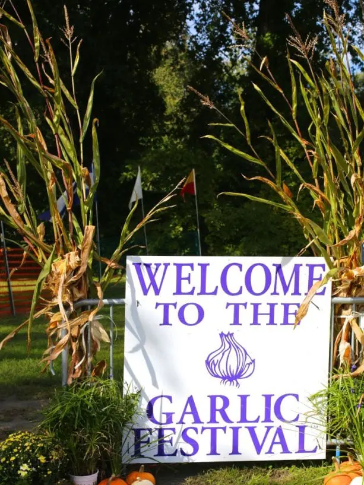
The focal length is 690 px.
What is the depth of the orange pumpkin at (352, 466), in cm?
398.2
